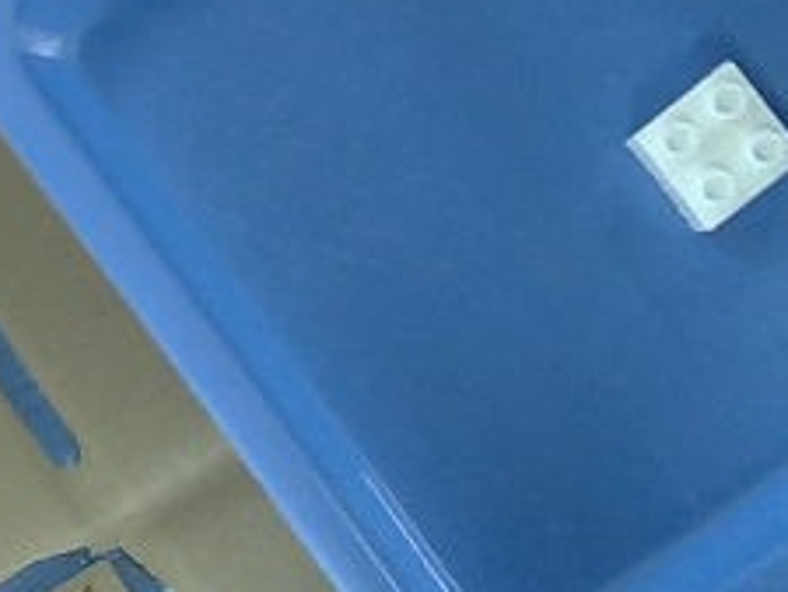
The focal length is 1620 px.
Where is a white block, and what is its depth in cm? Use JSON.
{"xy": [716, 145], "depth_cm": 43.1}
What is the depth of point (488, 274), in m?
0.46
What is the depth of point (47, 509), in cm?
47.4
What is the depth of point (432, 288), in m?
0.46
